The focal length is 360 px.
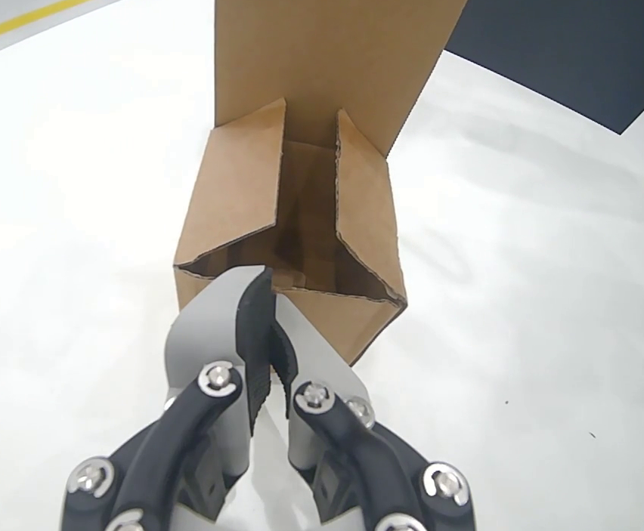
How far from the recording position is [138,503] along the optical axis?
5.5 cm

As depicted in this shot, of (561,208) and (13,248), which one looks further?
(561,208)

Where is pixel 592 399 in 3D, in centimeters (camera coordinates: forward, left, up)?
(23.0, -16.5, -8.2)

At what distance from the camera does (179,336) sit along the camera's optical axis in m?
0.089

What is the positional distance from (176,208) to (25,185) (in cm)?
10.5

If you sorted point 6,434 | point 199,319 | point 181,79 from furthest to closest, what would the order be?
point 181,79, point 6,434, point 199,319

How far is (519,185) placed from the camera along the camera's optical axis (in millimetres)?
347

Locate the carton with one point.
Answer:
(285, 232)

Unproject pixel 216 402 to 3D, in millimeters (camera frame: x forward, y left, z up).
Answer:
(74, 23, -30)

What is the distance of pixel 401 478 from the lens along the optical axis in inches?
2.66

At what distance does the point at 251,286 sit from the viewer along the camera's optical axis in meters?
0.100

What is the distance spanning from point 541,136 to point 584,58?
659mm

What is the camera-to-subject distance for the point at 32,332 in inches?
6.65

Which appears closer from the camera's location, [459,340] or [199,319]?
[199,319]

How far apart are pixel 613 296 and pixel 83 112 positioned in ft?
1.427

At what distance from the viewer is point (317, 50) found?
6.20 inches

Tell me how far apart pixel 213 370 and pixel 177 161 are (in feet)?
0.755

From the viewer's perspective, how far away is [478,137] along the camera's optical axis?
14.88 inches
